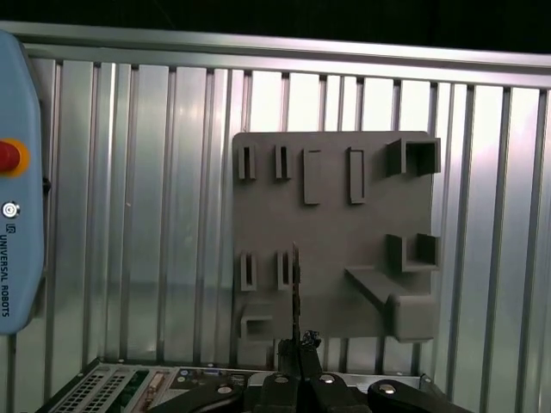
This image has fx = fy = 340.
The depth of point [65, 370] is 14.2in.
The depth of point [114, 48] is 13.9in.
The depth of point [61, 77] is 13.8in.
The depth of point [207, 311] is 14.2in.
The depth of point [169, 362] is 14.2in.
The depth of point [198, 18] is 43.7in.
